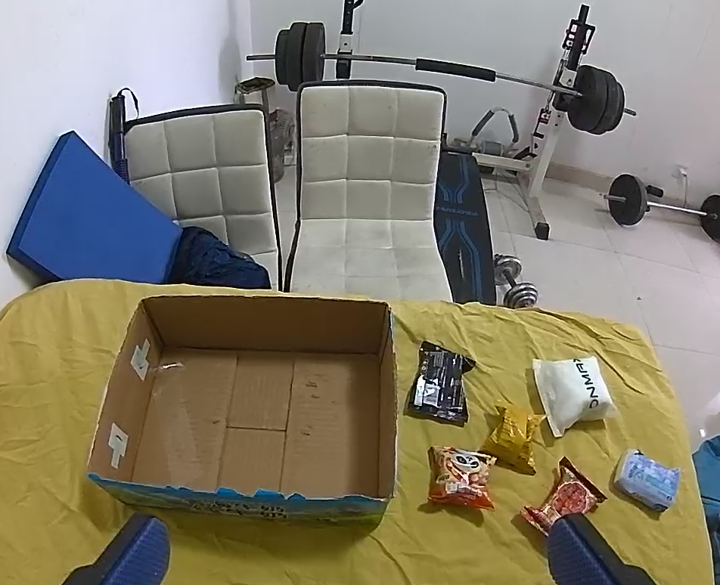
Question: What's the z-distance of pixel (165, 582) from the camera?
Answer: 41 centimeters

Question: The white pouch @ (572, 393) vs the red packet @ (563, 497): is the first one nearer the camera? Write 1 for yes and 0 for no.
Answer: 0

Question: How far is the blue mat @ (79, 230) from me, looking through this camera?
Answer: 80 centimeters

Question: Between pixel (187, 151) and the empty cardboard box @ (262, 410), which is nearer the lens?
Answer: the empty cardboard box @ (262, 410)

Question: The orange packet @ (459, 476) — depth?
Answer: 50 centimeters

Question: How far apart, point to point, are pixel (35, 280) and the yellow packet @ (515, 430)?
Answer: 87 centimeters

